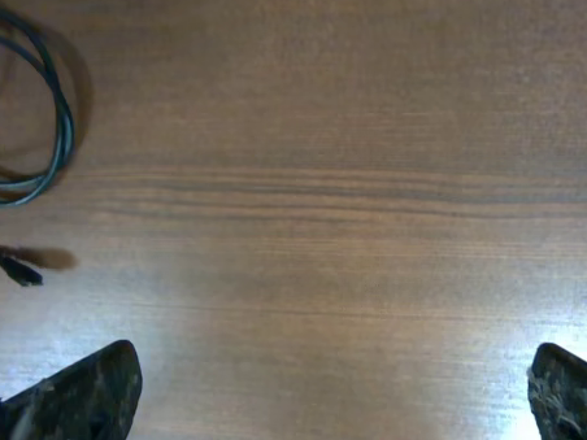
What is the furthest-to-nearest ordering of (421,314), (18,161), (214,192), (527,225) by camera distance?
(18,161) > (214,192) > (421,314) > (527,225)

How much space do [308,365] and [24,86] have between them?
301 mm

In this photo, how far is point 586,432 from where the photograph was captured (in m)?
0.074

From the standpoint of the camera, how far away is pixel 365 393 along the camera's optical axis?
1.006 feet

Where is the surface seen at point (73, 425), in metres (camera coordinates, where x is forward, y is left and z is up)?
(0.082, 0.040, -0.038)

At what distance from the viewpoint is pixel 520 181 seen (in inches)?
10.28

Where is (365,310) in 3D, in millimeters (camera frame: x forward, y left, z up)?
(298, -52, -65)

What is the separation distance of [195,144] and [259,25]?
94mm

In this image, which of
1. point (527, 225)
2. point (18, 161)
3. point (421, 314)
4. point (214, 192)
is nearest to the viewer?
point (527, 225)

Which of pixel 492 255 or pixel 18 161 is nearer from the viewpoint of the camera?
pixel 492 255

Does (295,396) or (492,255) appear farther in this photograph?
(295,396)

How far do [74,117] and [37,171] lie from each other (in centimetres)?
5.5

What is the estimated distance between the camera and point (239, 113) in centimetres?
30.0

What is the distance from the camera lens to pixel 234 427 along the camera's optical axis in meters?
0.336

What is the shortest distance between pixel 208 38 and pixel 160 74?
44 mm

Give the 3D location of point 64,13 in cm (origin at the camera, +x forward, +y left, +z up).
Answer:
(32.2, 16.6, 15.0)

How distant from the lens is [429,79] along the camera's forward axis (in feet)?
0.875

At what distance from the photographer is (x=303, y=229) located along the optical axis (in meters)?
0.301

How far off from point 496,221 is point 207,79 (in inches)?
8.72

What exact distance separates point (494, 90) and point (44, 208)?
34.3 centimetres

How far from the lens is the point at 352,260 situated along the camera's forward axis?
0.968 feet

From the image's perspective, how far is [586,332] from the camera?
0.264 m

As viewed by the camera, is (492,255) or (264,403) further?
(264,403)
